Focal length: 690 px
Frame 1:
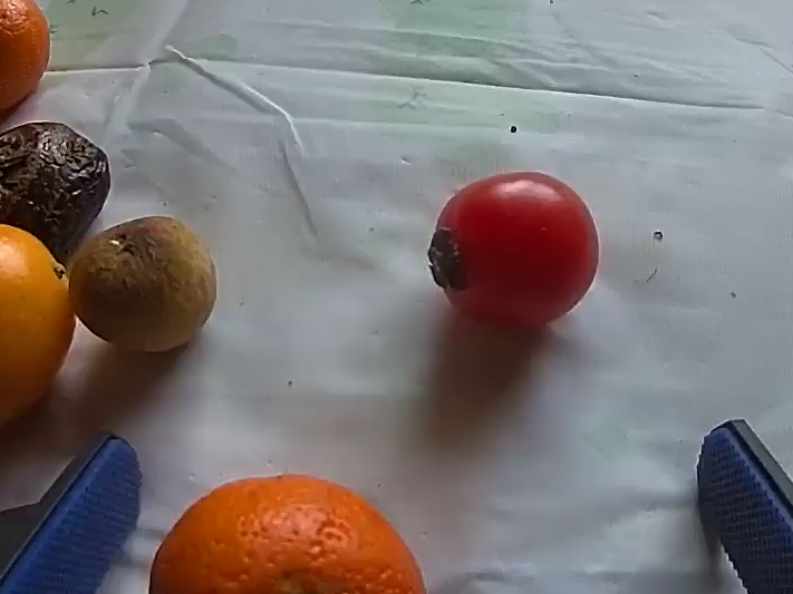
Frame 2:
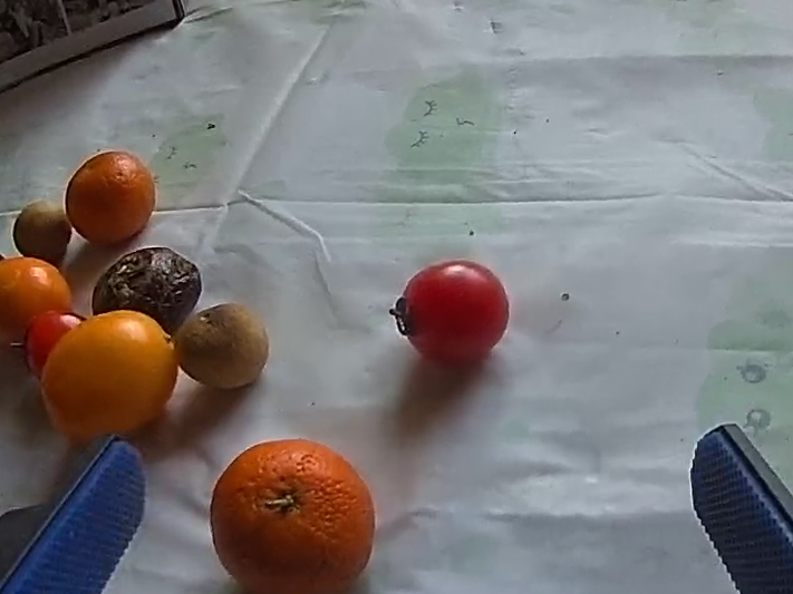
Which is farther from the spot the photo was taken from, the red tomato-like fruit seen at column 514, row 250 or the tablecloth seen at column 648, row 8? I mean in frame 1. The tablecloth
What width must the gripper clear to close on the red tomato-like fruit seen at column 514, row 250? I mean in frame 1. 1.2 inches
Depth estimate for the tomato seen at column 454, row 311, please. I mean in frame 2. 7.0 inches
